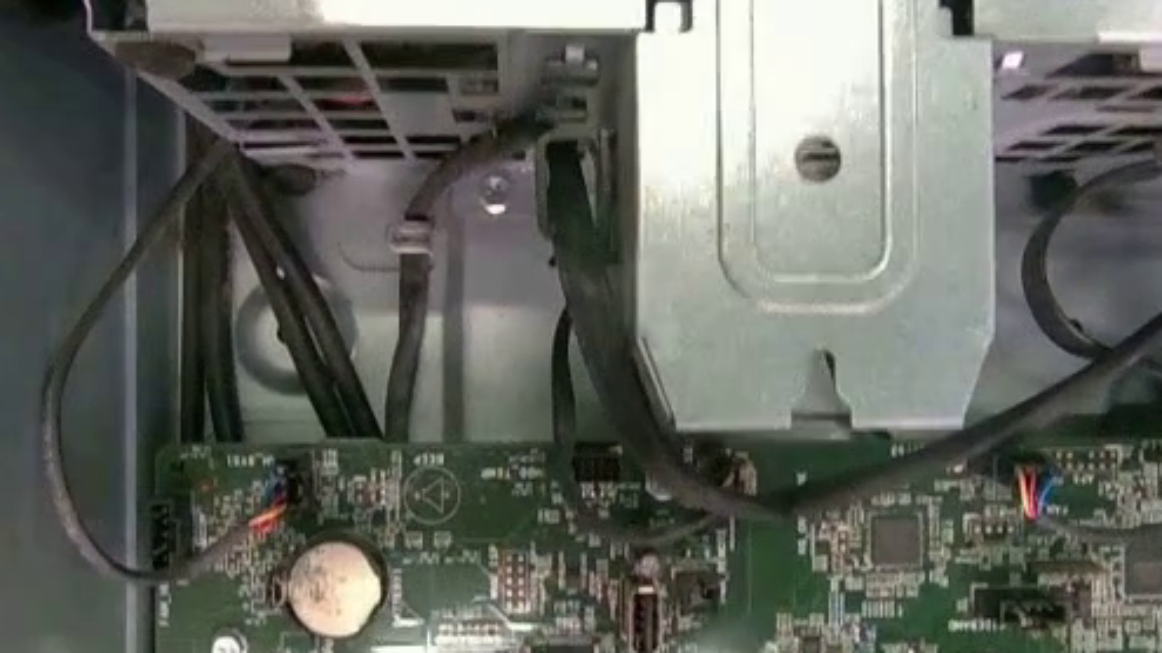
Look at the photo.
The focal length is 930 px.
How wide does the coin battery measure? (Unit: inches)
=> 0.9
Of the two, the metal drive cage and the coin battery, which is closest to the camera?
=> metal drive cage
